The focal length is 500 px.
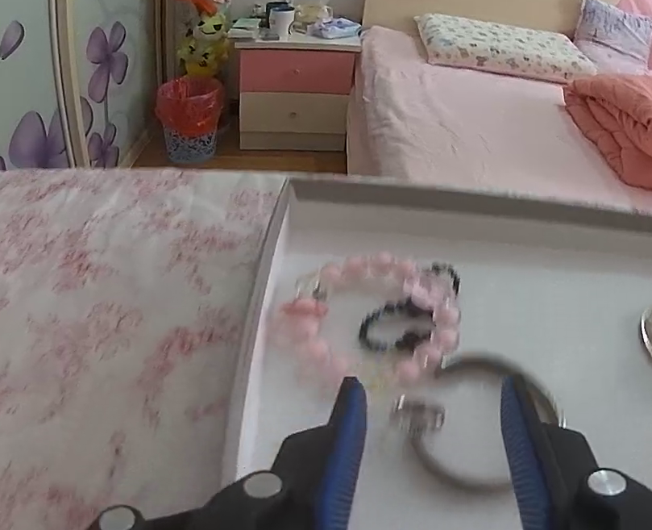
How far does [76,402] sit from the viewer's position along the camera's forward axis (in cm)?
19.5

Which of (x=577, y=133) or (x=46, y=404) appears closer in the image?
(x=46, y=404)

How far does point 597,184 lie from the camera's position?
102.9cm

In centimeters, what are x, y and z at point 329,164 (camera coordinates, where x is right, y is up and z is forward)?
(0.6, 38.6, 188.9)

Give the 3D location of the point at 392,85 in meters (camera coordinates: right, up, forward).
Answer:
(0.183, 0.533, 1.400)

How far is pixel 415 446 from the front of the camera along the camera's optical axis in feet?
0.587

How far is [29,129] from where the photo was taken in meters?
1.127

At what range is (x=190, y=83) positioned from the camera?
6.087 ft

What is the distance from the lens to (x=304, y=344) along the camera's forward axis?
0.216 m

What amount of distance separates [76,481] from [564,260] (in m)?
0.288

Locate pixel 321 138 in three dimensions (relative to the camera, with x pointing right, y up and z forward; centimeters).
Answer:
(-3.0, 49.9, 192.9)

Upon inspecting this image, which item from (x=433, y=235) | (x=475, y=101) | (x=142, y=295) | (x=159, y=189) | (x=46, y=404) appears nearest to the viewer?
(x=46, y=404)

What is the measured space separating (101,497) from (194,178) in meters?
0.234

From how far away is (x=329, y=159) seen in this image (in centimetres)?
191.3

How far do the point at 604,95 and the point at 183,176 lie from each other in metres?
1.258

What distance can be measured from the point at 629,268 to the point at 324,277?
197 millimetres

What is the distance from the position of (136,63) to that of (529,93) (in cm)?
148.8

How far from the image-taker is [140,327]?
0.232 meters

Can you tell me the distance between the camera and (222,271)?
0.874 feet

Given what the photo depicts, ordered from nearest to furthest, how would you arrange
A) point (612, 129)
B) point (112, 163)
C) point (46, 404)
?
point (46, 404) < point (612, 129) < point (112, 163)

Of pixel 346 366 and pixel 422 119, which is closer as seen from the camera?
pixel 346 366

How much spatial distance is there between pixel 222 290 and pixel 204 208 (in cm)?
8.2

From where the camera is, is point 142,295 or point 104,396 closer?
point 104,396
